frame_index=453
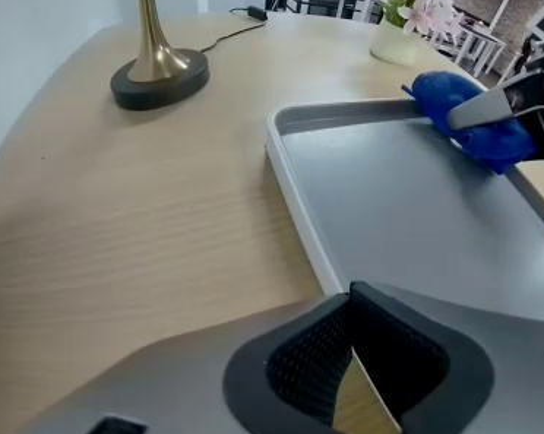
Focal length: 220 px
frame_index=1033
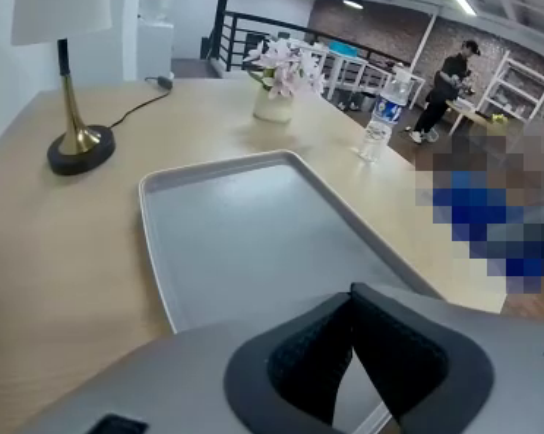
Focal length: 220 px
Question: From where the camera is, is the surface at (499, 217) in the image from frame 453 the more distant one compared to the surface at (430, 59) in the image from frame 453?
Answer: No.

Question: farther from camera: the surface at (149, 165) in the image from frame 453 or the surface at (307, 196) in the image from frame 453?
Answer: The surface at (149, 165) in the image from frame 453.

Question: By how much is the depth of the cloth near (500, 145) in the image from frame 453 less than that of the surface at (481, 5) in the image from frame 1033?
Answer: 158.2 centimetres.

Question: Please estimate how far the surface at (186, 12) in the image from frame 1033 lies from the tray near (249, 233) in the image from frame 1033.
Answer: 594.1 centimetres.

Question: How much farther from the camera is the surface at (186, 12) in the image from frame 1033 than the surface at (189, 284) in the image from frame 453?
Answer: 361.4 centimetres.

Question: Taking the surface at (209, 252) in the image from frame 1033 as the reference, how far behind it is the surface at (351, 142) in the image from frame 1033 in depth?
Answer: 27.8 centimetres.

